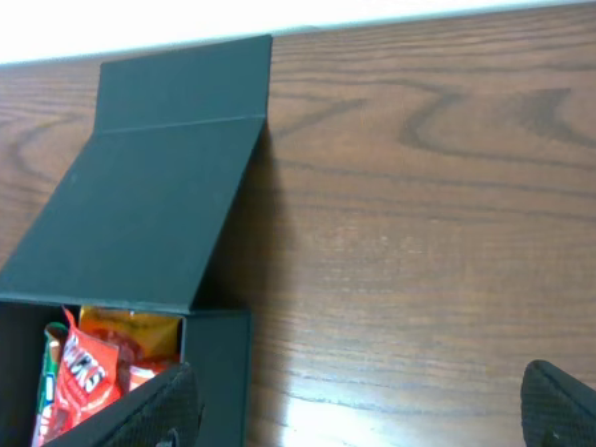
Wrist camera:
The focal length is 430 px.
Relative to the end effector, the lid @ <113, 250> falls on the left.
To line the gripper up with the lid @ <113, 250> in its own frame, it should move 18.7 centimetres to the left and 7.6 centimetres down.
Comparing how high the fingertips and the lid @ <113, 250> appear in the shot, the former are lower.
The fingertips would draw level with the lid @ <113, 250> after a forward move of 22.5 centimetres.
